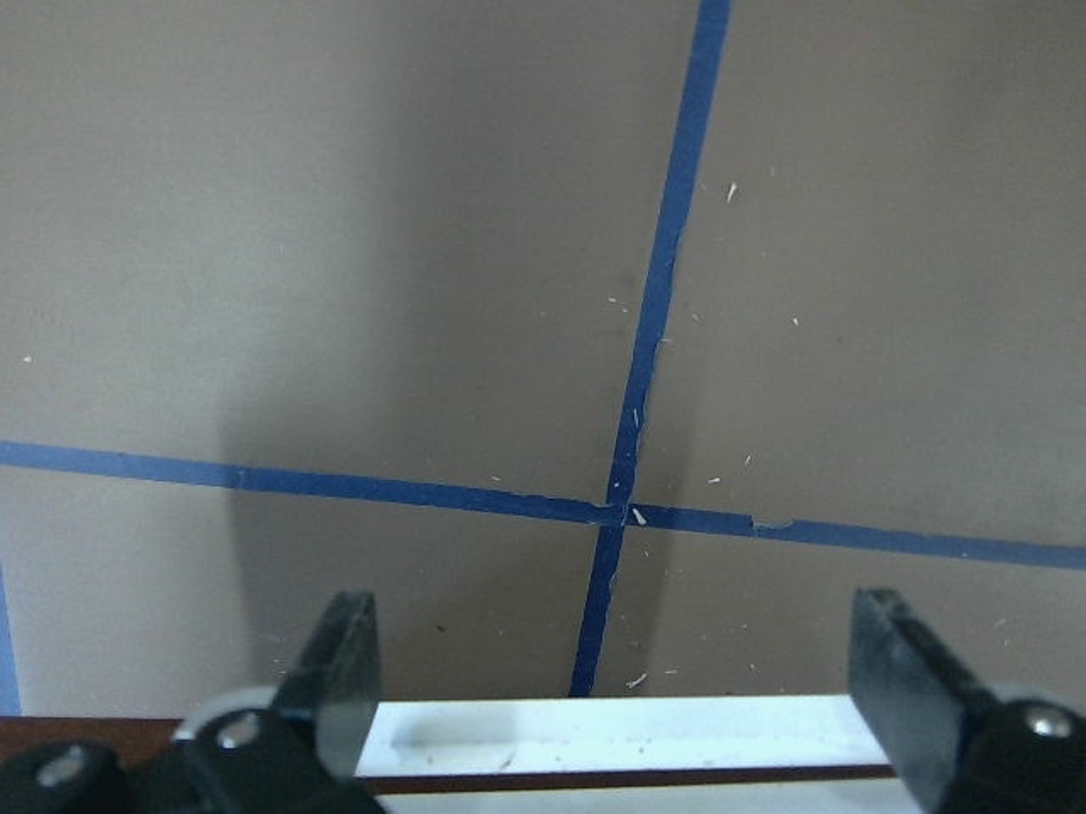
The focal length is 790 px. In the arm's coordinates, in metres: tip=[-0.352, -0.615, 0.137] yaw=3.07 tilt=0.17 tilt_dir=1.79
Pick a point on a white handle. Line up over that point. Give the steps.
White handle: at (628, 721)
Going straight down, the gripper lands at: (577, 377)
Gap right in the picture ≈ 0.004 m
Gap up in the picture ≈ -0.043 m
Picture right, in the arm's axes = (cos(yaw), sin(yaw)) = (cos(3.07), sin(3.07)) = (-0.997, 0.072)
Picture up, in the arm's axes = (-sin(yaw), cos(yaw)) = (-0.072, -0.997)
Move = gap right × picture right + gap up × picture up = 0.004 × (-0.997, 0.072) + (-0.043) × (-0.072, -0.997) = (-0.001, 0.043) m
New position = tip + move = (-0.352, -0.615) + (-0.001, 0.043) = (-0.353, -0.572) m
Distance to move = √((-0.001)² + 0.043²) = 0.043 m
Lined up before the move (within 0.02 m)? 0.043 ≥ 0.02, so no
